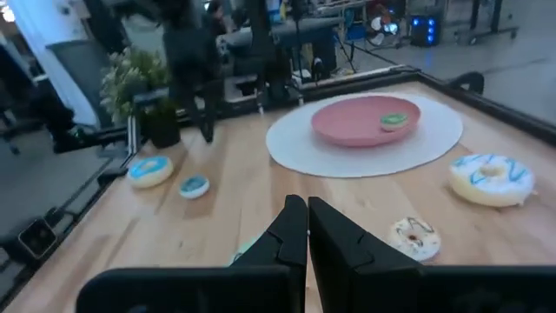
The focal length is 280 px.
Between the claim that the tiny pale donut at (491, 179) is further left than the tiny blue donut at (194, 188) and the claim that the tiny blue donut at (194, 188) is further left than the tiny pale donut at (491, 179), which is correct, the second claim or the first claim?
Answer:
the second claim
Is it untrue that the tiny pale donut at (491, 179) is not left of the tiny blue donut at (194, 188)?
Answer:
no
If a lamp at the camera lit two equally pale objects, which would get more light, the tiny blue donut at (194, 188) or the tiny white donut at (413, 239)?
Answer:
the tiny white donut
Bucketing x into two bins where bin 0 is the left half, which does the tiny white donut at (413, 239) fall in, column 0 or column 1?
Answer:
column 1
